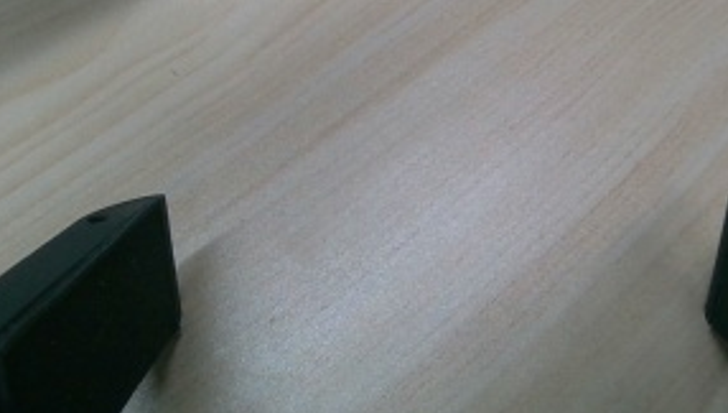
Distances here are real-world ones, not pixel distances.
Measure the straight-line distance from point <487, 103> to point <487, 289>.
2 inches

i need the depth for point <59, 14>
6 inches

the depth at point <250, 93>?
5 inches

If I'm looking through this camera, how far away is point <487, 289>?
5 inches

